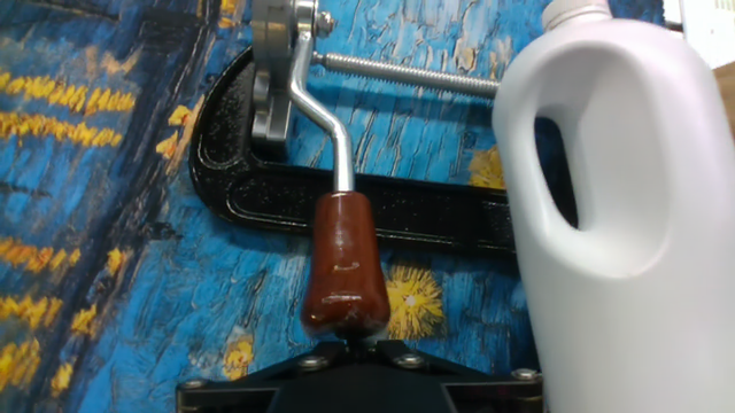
- Range to point (173, 137) in cm? Roughly is fine. Answer in JSON.
- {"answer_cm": 37}
- How far is point (587, 98) from where the picture was taken in cm? Roughly is fine. Answer in JSON.
- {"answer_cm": 30}
- In this photo, does point (165, 188) lie less than 20 cm from the point the shot was taken from? Answer in JSON.
- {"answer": false}
- In three-dimensional space, how far apart are point (165, 188) and point (173, 137) in cm? Roughly is fine. Answer in JSON.
- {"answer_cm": 4}
- Can you tell how far point (21, 137) is from the camera in cm? Roughly is fine. Answer in JSON.
- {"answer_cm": 36}
- what is distance between point (705, 78) and point (587, 98)
[cm] Roughly is fine. Answer in JSON.
- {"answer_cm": 6}
- what depth is point (473, 21) at
[cm] Roughly is fine. Answer in JSON.
- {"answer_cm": 42}
- how far away is point (705, 78) from the camera in this shot
[cm] Roughly is fine. Answer in JSON.
- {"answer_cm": 29}
